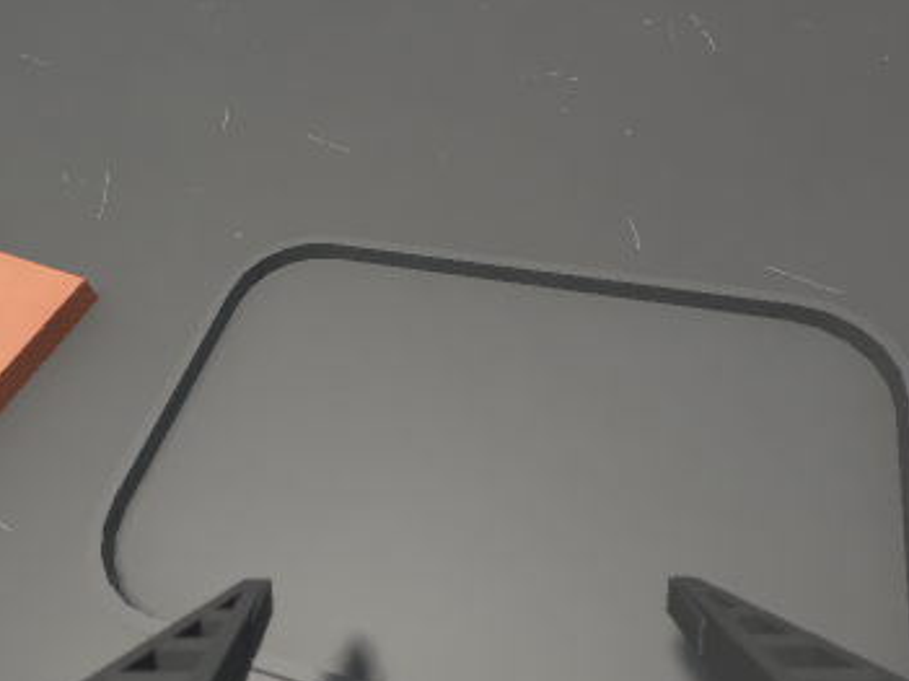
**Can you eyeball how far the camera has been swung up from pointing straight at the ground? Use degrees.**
38 deg

